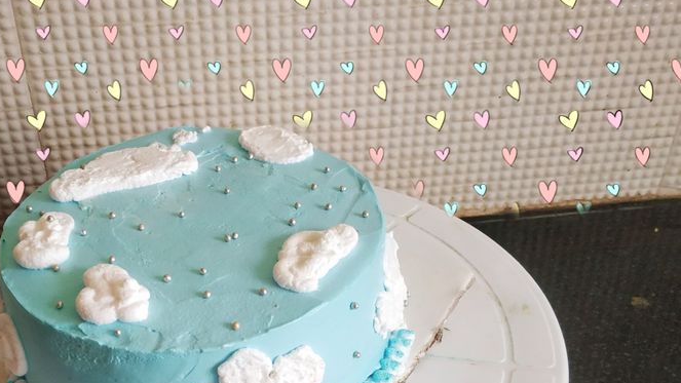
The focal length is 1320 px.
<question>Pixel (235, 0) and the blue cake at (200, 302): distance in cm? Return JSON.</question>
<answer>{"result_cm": 25.2}</answer>
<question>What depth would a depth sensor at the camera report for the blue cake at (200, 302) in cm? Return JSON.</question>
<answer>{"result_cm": 55.2}</answer>
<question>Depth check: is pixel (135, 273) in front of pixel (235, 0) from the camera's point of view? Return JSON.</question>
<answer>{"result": true}</answer>
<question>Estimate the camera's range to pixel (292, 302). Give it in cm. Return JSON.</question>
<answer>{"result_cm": 55.0}</answer>
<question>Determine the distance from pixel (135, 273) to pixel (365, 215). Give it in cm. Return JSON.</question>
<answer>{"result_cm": 10.9}</answer>
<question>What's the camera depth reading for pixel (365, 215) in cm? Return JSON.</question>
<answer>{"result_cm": 60.2}</answer>
